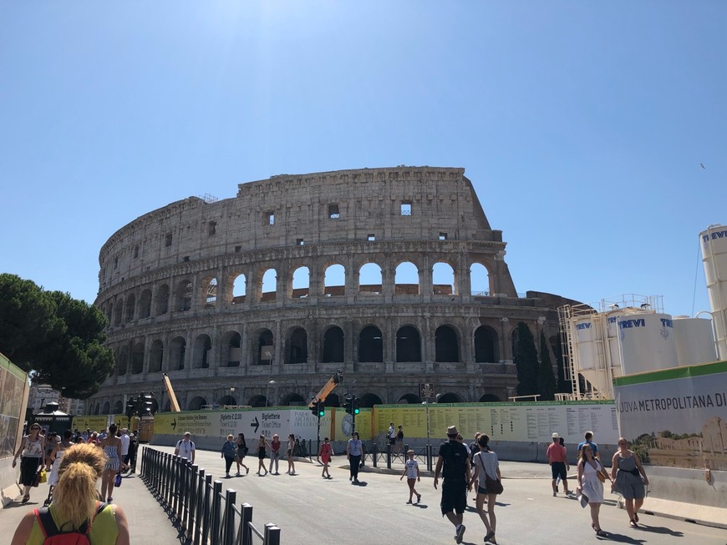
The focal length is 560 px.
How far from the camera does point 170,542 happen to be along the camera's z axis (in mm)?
8102

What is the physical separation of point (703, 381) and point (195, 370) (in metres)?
38.5

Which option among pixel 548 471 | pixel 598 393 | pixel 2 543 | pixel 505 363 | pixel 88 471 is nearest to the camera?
pixel 88 471

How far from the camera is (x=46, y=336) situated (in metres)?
36.0

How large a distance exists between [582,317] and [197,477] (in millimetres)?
25587

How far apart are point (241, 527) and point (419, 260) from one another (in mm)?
36909

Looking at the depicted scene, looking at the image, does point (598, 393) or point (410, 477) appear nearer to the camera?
point (410, 477)

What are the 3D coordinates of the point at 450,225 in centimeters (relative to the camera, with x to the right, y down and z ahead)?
(646, -346, 4175)

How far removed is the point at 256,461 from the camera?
78.1ft

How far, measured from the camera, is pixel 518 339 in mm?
39062

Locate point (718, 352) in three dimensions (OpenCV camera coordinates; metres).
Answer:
(13.53, 3.06, 21.52)

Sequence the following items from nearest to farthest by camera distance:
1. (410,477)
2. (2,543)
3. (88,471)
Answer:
(88,471) < (2,543) < (410,477)

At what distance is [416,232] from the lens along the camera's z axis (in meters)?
41.6

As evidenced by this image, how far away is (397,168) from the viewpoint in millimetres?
42562

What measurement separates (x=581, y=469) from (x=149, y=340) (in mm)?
43551

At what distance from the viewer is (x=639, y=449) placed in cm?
1200

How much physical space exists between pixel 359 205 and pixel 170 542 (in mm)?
35670

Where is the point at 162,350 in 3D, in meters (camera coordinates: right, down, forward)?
(-17.09, 6.61, 47.97)

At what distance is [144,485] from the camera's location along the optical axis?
1525 cm

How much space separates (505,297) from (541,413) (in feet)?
58.3

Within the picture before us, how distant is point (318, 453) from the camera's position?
25594 mm

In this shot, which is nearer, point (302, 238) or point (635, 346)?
point (635, 346)

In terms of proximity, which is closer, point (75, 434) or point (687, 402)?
point (687, 402)
